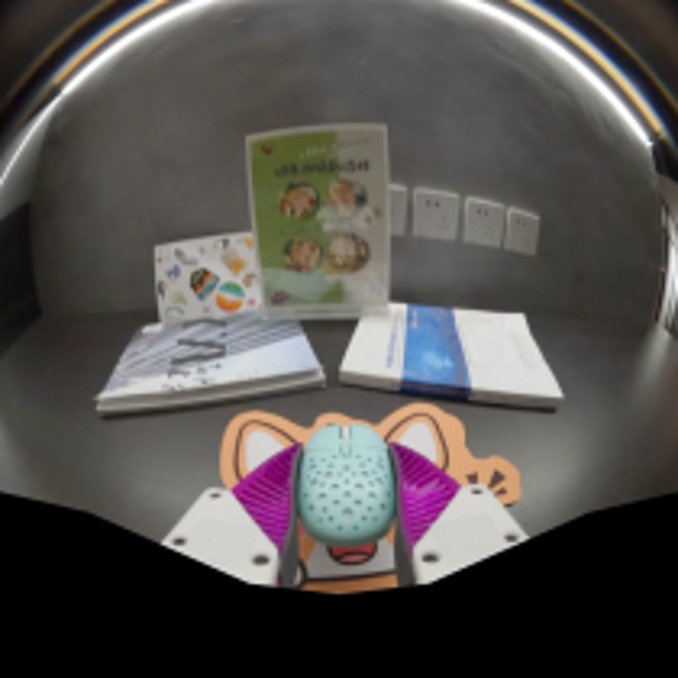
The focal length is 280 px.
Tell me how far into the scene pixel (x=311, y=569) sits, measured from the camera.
0.144 metres
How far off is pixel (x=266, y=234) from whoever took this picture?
0.410 metres
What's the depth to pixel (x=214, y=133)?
0.375 metres
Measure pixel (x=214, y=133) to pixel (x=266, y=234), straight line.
0.245 metres
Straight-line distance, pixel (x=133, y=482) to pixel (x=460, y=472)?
0.306 metres
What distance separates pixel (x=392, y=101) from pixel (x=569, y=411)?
0.566 metres
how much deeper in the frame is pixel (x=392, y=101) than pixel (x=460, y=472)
0.136 metres
